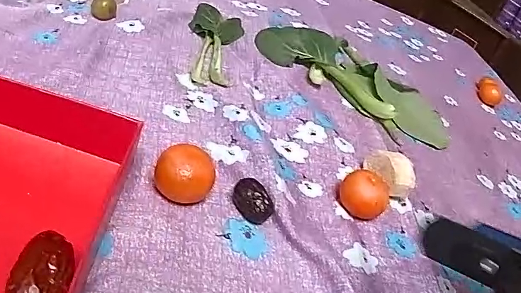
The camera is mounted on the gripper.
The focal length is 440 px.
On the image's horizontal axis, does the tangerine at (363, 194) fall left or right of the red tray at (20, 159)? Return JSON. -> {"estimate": "right"}
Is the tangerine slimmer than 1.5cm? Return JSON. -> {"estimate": false}
